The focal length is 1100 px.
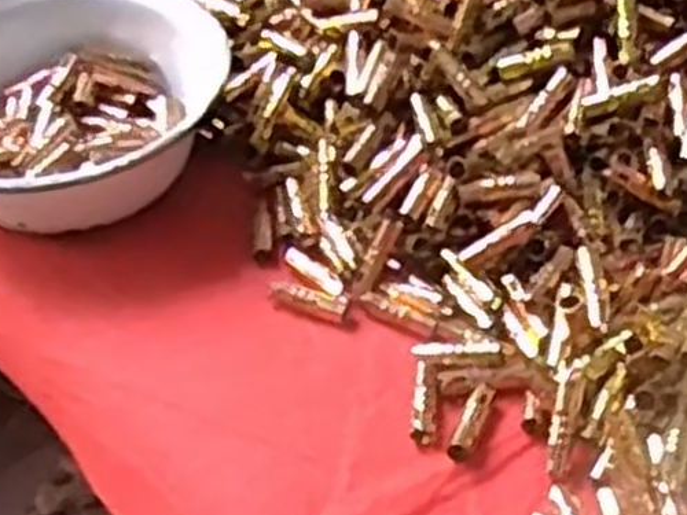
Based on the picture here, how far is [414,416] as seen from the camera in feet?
1.540

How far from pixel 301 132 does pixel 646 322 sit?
0.743ft

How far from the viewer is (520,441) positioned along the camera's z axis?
467 mm

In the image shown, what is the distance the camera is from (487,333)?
1.657 feet

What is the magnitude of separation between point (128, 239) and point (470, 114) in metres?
0.188

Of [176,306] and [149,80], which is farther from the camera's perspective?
[149,80]

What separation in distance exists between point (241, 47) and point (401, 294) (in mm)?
196

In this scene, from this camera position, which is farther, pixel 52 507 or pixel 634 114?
pixel 52 507

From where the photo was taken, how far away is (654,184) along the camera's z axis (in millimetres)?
513

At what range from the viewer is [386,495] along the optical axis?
17.54 inches

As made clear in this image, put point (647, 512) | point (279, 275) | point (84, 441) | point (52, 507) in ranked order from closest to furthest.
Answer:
point (647, 512) → point (84, 441) → point (279, 275) → point (52, 507)

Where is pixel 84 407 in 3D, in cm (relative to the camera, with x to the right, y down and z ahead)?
(-11.6, 6.7, 50.3)

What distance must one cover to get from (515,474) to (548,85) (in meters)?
0.206

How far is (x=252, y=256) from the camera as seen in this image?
1.829 ft

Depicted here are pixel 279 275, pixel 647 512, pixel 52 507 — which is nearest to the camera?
pixel 647 512

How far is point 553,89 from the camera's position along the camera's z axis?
552 mm

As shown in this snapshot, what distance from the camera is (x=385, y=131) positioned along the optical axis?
55.6 cm

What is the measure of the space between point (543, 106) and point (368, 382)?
169 millimetres

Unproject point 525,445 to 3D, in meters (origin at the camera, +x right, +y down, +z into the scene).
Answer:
(0.078, 0.081, 0.465)

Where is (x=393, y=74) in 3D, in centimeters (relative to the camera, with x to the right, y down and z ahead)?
(2.6, -9.5, 57.0)

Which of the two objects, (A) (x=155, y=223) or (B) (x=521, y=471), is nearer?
(B) (x=521, y=471)

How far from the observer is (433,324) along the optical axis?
0.511 m
